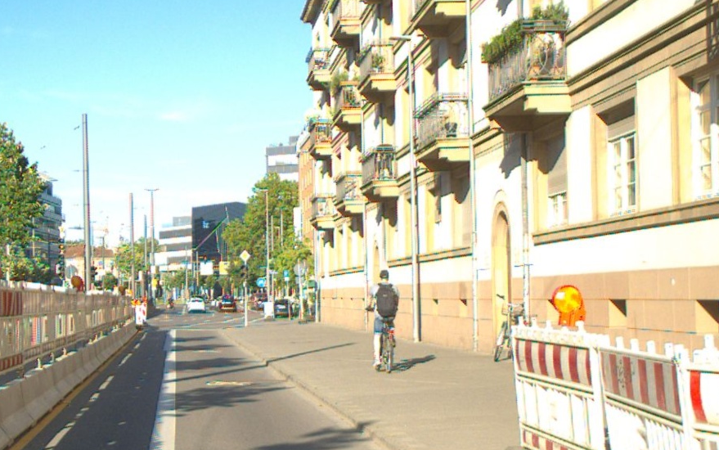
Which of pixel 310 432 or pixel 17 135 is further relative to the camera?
pixel 17 135

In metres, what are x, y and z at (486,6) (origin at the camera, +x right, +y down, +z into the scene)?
(2.73, -4.53, 29.48)

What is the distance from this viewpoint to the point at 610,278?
21.2 metres

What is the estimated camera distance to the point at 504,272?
1140 inches

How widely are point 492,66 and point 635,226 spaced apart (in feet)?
21.3

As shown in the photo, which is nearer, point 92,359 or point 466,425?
point 466,425

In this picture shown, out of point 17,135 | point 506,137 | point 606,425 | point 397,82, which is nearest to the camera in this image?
point 606,425

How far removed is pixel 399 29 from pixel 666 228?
23.2 meters

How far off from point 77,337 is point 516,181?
9313 millimetres

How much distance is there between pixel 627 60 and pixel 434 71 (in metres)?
16.7

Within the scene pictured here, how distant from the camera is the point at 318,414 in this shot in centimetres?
1634

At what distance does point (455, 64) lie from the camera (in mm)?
33326

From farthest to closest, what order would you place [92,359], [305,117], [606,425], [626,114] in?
[305,117] > [92,359] > [626,114] > [606,425]

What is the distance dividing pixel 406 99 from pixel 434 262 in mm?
6422

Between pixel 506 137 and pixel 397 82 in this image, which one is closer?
pixel 506 137

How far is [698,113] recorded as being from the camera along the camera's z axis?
59.8ft

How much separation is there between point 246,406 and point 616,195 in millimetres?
7582

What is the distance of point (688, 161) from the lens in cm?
1823

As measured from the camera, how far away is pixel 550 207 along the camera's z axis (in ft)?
83.1

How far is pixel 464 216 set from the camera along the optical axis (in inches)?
1303

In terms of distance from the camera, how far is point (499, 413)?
49.1 feet

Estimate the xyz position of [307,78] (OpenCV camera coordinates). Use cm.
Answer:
(-247, -655, 6284)

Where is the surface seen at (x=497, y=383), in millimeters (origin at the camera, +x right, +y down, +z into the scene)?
(1977, 2177, 19263)
